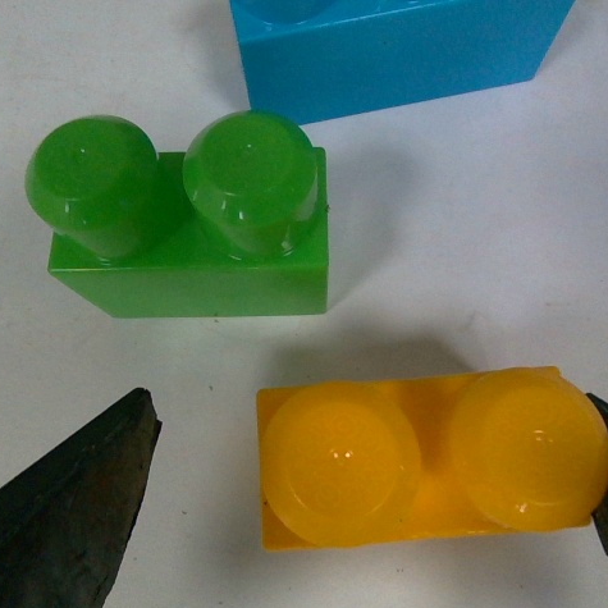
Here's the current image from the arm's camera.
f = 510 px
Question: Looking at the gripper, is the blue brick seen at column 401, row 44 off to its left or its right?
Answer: right

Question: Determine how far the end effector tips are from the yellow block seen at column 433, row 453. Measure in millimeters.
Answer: 17 mm

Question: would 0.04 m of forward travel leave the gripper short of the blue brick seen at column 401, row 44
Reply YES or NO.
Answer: YES

